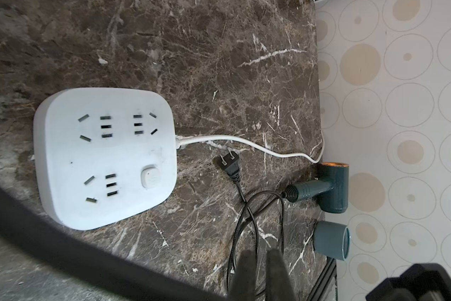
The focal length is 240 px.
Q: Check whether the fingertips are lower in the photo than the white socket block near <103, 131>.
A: yes
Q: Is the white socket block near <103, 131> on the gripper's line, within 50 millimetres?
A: no
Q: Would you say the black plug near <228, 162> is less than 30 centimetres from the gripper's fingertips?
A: yes
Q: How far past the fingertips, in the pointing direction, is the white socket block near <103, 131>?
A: ~0.096 metres
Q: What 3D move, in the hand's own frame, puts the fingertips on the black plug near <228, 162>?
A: left 0.038 metres, down 0.095 metres and forward 0.204 metres
